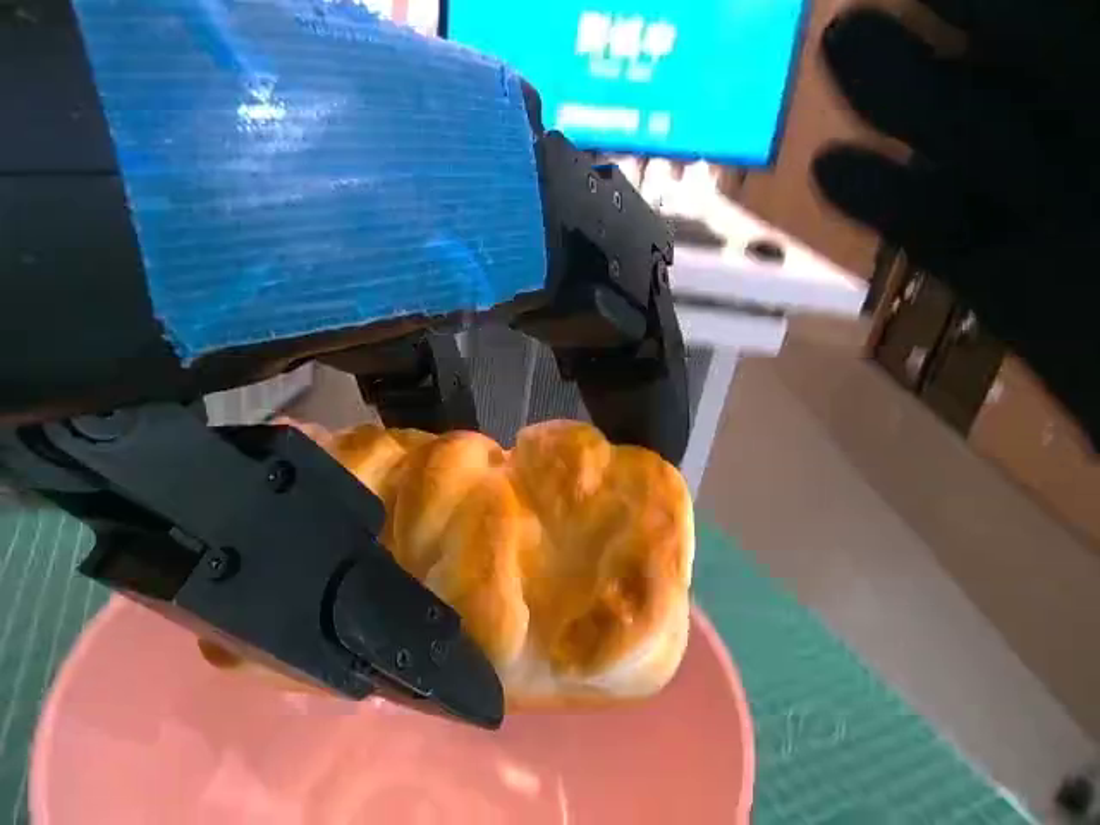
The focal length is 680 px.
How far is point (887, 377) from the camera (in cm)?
309.9
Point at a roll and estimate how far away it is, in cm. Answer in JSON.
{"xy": [550, 569], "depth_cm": 13.4}
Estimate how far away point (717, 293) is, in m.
1.013
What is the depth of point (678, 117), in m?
1.076
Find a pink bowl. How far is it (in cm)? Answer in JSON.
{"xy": [653, 776], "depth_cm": 22.4}
